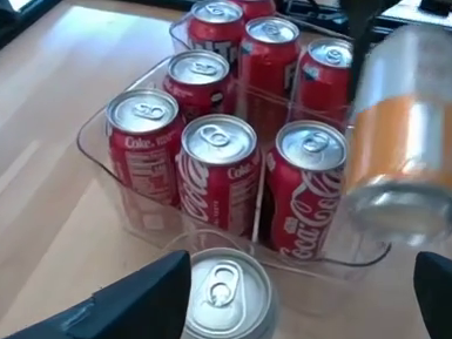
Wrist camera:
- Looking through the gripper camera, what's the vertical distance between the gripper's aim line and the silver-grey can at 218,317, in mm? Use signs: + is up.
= -64
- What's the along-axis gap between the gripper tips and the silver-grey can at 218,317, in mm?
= 64
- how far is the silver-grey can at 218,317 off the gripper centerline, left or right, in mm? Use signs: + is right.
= -29
